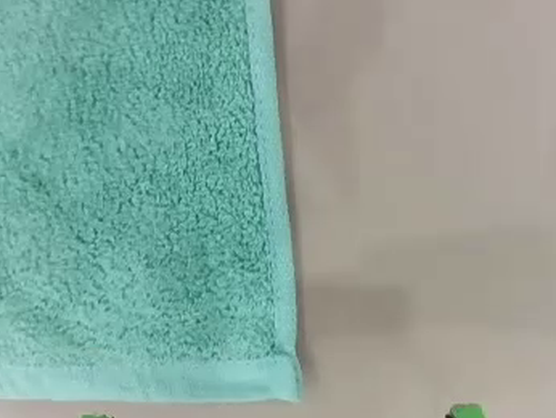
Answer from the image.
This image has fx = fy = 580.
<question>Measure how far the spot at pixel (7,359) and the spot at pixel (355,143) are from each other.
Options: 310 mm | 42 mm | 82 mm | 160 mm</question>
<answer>160 mm</answer>
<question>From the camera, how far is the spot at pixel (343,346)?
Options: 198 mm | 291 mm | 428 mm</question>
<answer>198 mm</answer>
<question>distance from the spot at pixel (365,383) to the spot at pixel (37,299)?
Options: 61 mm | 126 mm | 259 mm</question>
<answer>126 mm</answer>
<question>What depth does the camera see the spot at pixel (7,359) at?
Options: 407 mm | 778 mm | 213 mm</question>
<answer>213 mm</answer>
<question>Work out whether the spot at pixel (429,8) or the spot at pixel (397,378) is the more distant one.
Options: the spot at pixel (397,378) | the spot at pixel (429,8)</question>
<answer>the spot at pixel (397,378)</answer>
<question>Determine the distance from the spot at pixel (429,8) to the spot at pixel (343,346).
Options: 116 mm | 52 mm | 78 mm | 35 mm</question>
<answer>116 mm</answer>
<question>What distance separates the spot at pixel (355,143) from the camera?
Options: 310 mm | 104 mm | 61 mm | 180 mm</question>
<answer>180 mm</answer>
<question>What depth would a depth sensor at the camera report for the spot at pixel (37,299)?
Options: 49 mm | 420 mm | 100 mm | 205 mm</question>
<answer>205 mm</answer>
